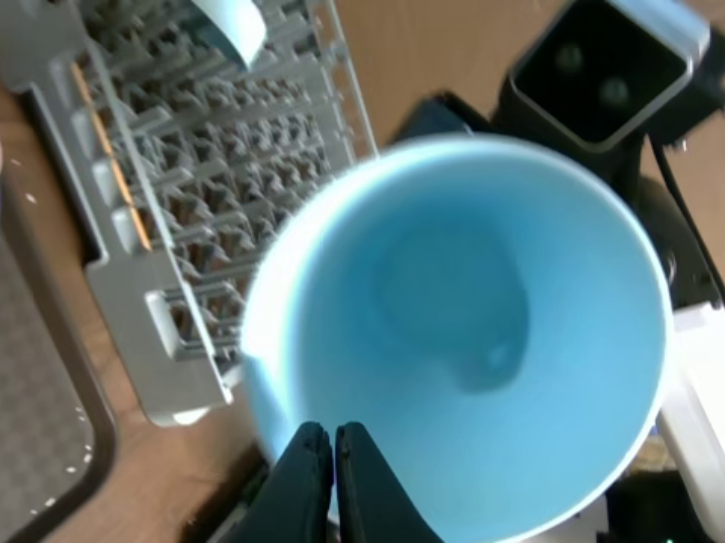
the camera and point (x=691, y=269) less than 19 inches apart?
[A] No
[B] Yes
B
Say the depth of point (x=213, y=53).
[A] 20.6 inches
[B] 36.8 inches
A
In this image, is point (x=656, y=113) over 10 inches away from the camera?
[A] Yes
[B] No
B
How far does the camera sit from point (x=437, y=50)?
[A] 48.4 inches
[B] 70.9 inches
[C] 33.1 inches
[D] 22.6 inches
C
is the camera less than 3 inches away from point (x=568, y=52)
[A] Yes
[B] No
B
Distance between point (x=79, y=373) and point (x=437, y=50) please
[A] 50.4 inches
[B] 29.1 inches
B
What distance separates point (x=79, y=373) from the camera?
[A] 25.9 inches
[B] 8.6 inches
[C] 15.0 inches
C
